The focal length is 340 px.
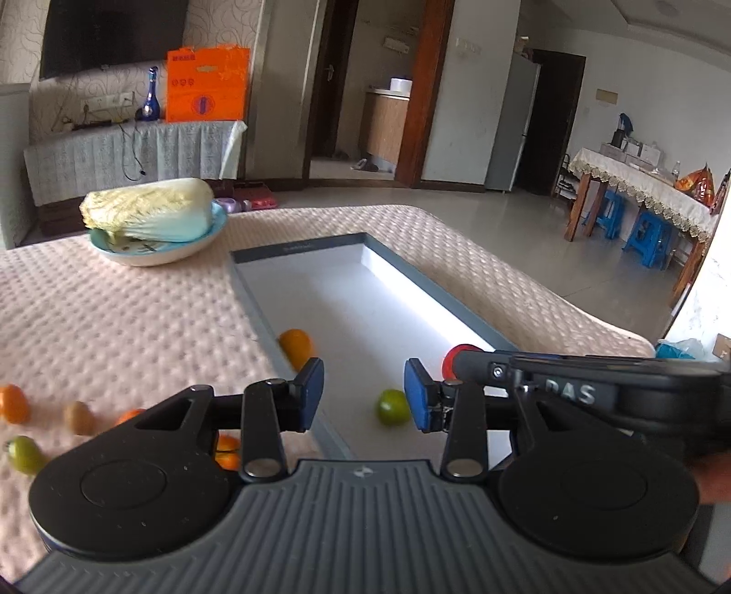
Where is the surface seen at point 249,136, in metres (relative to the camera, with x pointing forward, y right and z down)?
(1.874, -0.707, -0.921)

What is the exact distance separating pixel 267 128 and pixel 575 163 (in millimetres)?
2168

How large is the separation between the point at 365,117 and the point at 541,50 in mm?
2671

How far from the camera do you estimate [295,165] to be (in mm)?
2150

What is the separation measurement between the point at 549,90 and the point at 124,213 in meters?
4.62

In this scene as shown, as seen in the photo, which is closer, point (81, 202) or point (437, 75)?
point (81, 202)

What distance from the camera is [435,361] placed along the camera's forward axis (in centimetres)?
29.9

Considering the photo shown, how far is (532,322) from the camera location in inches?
14.86

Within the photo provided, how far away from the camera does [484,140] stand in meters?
2.81

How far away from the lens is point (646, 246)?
97.67 inches

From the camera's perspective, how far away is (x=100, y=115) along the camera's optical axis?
4.363 ft

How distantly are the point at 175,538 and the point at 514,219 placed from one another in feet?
9.73

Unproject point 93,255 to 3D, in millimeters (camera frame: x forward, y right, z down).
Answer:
(355, -367, -42)

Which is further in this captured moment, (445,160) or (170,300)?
(445,160)

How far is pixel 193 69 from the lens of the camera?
3.943 ft

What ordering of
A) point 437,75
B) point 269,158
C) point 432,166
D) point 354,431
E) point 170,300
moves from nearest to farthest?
point 354,431 < point 170,300 < point 269,158 < point 437,75 < point 432,166

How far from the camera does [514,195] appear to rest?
3.47 metres

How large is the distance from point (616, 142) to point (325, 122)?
3276 mm

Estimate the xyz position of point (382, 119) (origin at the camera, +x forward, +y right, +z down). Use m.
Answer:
(3.088, 0.178, -1.656)

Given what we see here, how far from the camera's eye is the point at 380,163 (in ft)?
10.60

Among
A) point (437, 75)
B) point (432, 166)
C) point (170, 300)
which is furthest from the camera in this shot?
point (432, 166)

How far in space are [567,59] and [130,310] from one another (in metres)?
4.85
